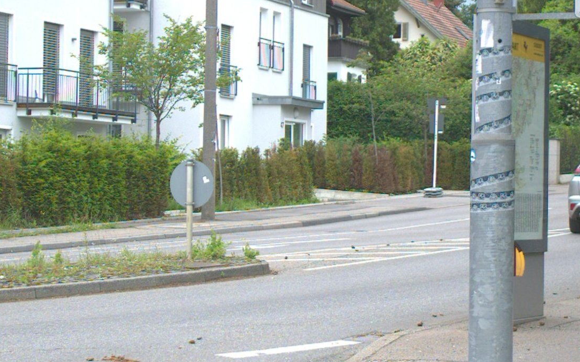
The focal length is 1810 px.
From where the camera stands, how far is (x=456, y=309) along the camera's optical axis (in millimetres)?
18113

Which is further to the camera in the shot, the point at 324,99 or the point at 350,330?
the point at 324,99

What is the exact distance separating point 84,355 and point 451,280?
29.7 ft

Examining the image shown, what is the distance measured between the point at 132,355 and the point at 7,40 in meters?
34.6

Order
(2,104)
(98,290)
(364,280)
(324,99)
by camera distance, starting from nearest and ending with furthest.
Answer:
1. (98,290)
2. (364,280)
3. (2,104)
4. (324,99)

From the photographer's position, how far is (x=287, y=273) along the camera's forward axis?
22672mm

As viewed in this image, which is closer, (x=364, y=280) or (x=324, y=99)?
(x=364, y=280)

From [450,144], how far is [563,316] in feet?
171

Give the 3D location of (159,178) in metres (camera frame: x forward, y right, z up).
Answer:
(39.75, -2.88, 0.04)

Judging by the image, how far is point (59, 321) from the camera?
53.5 feet

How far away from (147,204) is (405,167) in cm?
1927

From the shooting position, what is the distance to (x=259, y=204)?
44276 mm

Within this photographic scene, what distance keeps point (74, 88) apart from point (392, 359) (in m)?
38.4

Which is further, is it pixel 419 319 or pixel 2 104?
pixel 2 104

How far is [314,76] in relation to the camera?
67.2m

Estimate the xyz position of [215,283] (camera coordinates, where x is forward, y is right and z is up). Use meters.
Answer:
(20.78, -0.86, -1.17)

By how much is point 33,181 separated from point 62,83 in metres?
15.3

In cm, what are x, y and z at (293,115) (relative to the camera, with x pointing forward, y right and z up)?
(6268, 10, 228)

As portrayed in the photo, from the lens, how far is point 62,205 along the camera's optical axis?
36.4m

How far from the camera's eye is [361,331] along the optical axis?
15.9m

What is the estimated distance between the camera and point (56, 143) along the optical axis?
41.1 m

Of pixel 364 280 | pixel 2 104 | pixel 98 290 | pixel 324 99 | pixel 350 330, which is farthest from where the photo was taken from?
pixel 324 99

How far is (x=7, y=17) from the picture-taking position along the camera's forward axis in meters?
47.4
